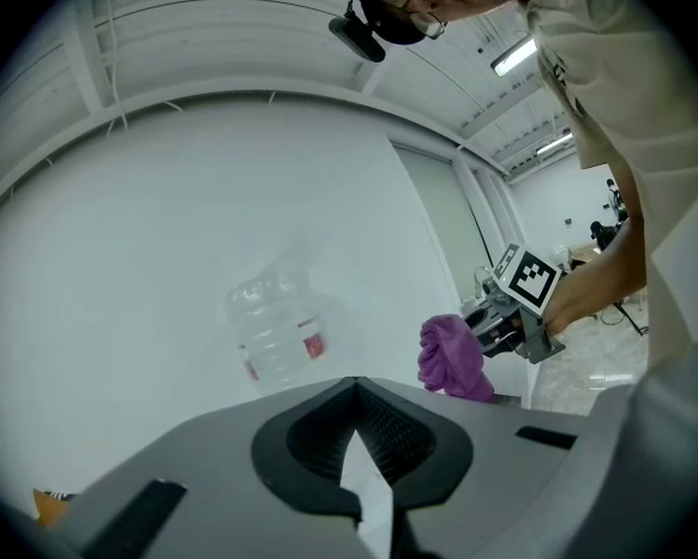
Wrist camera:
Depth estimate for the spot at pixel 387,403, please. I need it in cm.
~7.3 centimetres.
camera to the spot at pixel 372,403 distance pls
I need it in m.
~0.084 metres.
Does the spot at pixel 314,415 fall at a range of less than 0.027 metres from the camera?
No.
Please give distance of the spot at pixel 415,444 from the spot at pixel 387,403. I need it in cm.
~2.2 centimetres.
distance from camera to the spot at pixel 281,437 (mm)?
~49 millimetres.
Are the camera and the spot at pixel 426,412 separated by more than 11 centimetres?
No.
